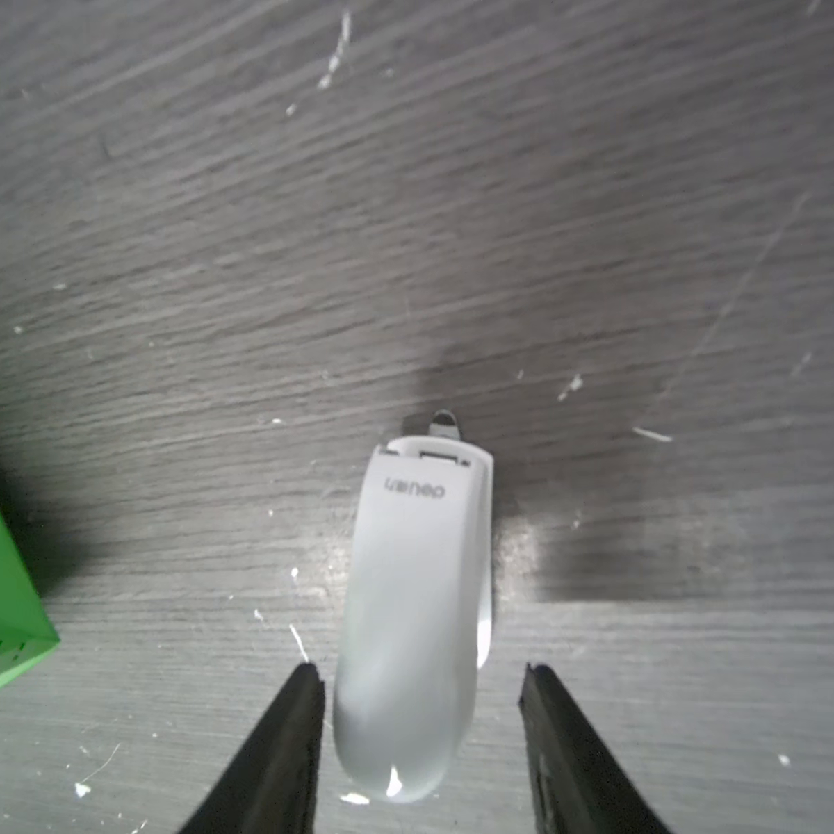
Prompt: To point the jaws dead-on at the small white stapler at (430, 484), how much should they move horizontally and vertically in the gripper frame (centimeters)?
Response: left 0.2cm and up 4.1cm

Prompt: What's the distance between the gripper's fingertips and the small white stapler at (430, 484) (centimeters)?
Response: 4.2cm

